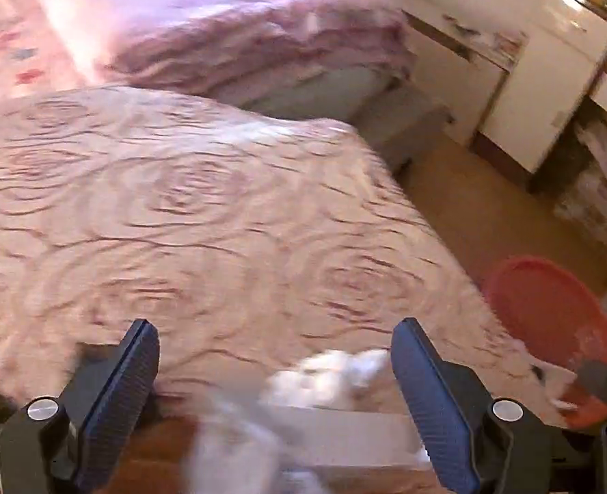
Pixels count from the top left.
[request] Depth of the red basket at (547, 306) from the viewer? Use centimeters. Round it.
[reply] 47 centimeters
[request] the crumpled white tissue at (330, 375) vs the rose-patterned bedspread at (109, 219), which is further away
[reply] The rose-patterned bedspread
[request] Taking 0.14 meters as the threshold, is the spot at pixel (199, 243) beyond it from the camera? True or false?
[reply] True
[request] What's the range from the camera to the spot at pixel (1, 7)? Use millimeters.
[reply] 763 millimeters
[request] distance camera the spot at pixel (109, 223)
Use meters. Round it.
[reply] 0.28 meters
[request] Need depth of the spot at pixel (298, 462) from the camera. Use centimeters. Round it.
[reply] 18 centimeters
